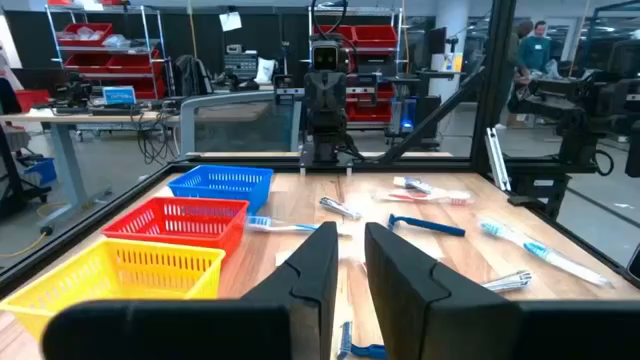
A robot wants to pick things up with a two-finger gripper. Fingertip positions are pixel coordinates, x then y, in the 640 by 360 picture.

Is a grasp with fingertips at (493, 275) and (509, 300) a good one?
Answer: Yes

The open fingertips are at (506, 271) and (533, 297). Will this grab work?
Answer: Yes

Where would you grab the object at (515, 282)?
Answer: [[492, 270], [536, 301]]

